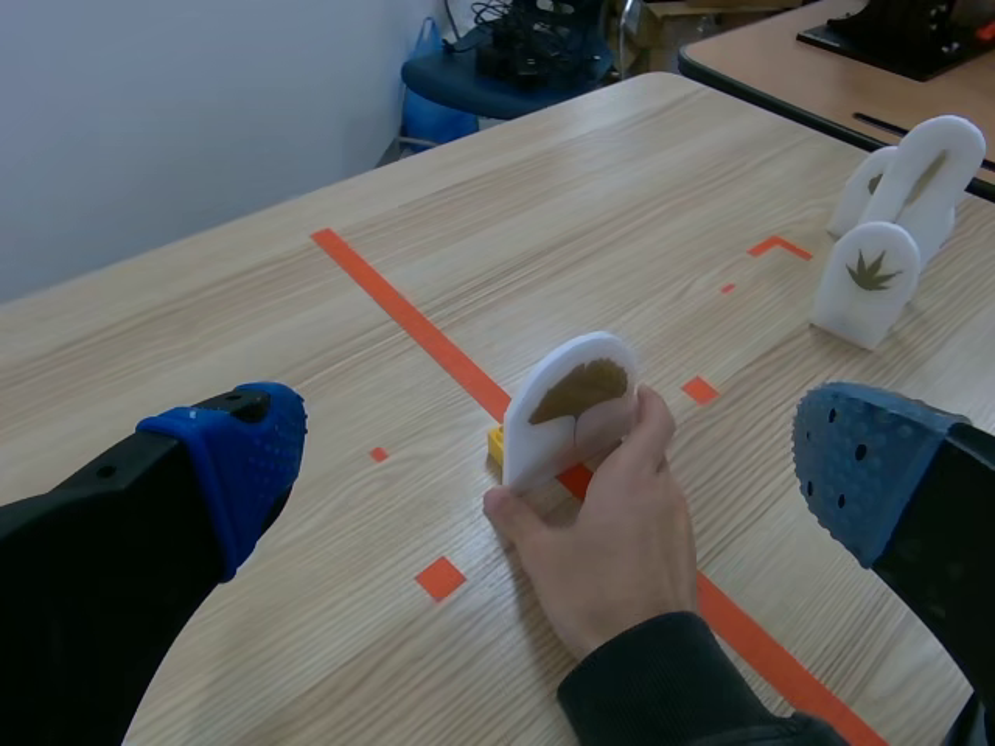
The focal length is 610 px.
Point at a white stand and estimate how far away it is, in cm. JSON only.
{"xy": [868, 283], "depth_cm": 42.4}
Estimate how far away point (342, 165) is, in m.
1.60
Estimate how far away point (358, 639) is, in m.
0.30
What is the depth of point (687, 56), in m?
0.81
